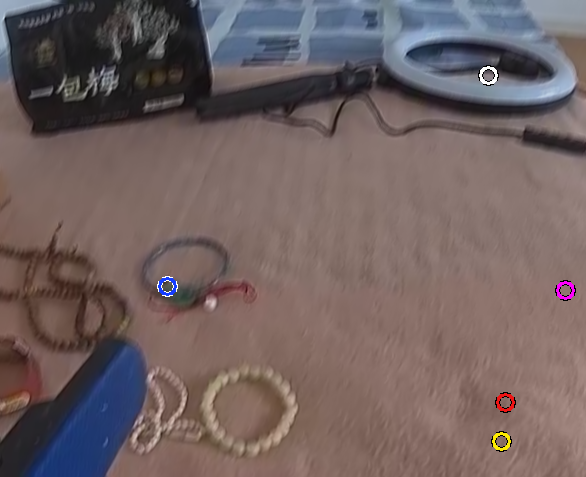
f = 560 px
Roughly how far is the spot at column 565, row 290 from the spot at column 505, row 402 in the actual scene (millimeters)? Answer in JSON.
{"value_mm": 113}

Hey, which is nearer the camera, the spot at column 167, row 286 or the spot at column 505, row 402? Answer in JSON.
{"value": "spot at column 505, row 402"}

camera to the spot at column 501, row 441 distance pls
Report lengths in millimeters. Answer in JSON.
{"value_mm": 298}

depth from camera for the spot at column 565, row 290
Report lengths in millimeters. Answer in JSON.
{"value_mm": 380}

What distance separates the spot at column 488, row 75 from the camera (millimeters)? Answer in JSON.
{"value_mm": 662}

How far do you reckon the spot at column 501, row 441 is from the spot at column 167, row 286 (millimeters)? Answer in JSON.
{"value_mm": 260}

